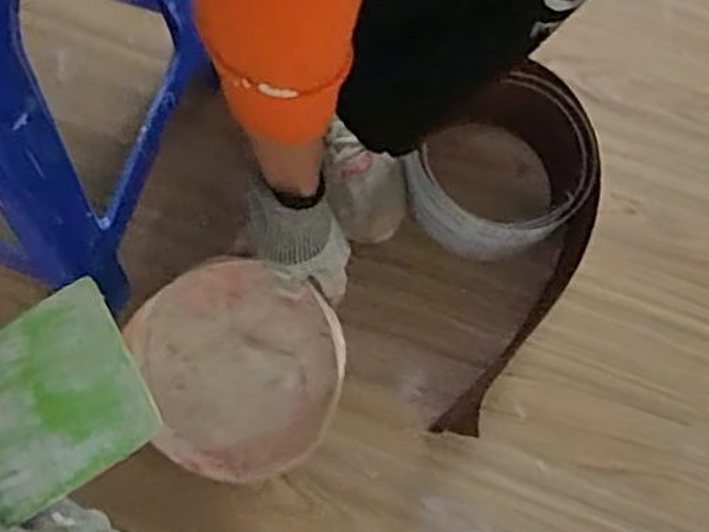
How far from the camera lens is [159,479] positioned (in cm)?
81.2

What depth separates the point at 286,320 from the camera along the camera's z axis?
77.3cm

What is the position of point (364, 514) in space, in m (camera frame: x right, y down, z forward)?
(0.010, 0.256, 0.826)

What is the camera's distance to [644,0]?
3.628ft

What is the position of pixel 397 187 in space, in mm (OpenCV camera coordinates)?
(46, -86, 896)

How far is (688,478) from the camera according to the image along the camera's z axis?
88.0cm

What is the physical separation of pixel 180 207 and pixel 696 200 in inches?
24.07

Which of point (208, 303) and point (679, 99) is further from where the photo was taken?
point (679, 99)

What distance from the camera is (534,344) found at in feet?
2.938

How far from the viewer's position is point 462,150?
0.966m

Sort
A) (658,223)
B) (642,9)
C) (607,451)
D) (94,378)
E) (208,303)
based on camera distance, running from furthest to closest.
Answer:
(642,9) > (658,223) > (607,451) > (208,303) > (94,378)

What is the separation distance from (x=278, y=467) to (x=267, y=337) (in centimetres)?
12.9

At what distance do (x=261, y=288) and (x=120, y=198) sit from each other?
0.537 feet

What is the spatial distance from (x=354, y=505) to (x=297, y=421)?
0.392 feet

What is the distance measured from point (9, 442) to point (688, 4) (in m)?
1.049

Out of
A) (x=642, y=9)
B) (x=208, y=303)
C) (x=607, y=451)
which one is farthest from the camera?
(x=642, y=9)

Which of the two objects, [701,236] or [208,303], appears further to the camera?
[701,236]

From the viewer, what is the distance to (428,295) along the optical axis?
35.18 inches

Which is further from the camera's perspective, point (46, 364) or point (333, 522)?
point (333, 522)

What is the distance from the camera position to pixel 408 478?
2.763 ft

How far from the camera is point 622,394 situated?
902mm

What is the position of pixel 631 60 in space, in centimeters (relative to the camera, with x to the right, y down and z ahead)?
(34.8, -25.9, 105.1)

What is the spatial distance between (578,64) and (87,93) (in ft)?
1.974
